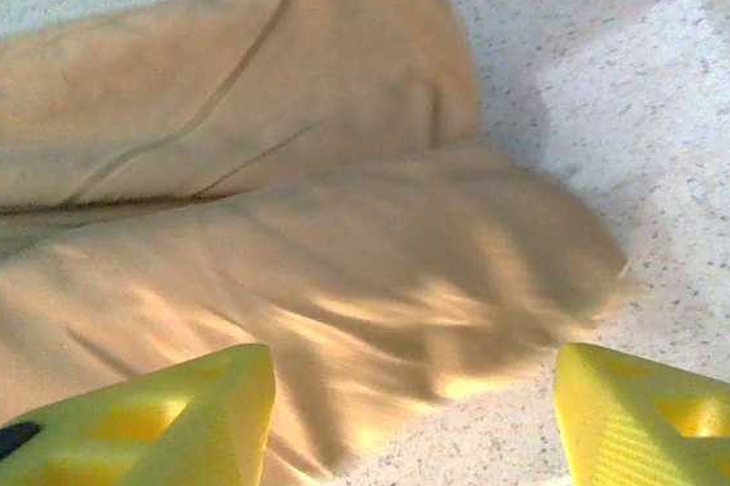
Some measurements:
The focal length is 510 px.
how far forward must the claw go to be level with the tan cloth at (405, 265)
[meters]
0.137 meters

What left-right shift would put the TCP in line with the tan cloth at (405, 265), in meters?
left: 0.002 meters

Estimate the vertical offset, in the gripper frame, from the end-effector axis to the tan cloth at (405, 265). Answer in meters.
down: 0.076 meters

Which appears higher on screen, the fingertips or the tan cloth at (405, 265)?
the tan cloth at (405, 265)

